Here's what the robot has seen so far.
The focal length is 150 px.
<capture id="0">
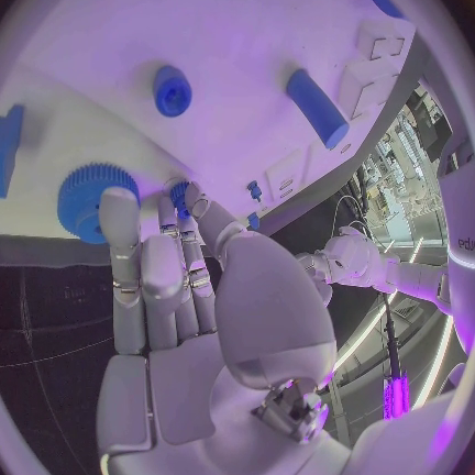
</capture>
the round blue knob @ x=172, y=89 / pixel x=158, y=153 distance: 5.5 centimetres
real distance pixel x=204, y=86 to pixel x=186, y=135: 2.5 centimetres
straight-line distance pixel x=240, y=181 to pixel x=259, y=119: 8.1 centimetres
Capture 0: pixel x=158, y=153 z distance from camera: 8.2 centimetres
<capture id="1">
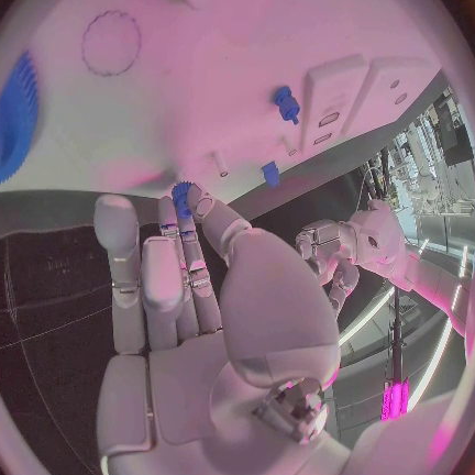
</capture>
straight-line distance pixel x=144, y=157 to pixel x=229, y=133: 6.6 centimetres
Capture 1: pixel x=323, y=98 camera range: 8.9 centimetres
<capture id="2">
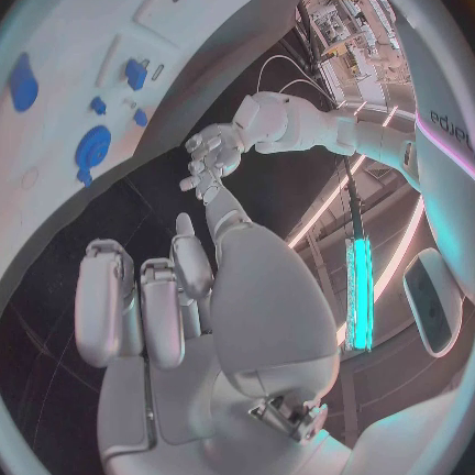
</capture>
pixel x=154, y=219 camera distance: 87.3 centimetres
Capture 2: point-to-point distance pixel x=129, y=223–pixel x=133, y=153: 56.3 centimetres
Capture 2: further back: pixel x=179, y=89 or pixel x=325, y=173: Pixel x=325, y=173
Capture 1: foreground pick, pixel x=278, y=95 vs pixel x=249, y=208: Pixel x=278, y=95
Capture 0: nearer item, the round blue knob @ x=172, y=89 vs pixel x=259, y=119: The round blue knob @ x=172, y=89
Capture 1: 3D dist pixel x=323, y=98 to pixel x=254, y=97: 5.9 centimetres
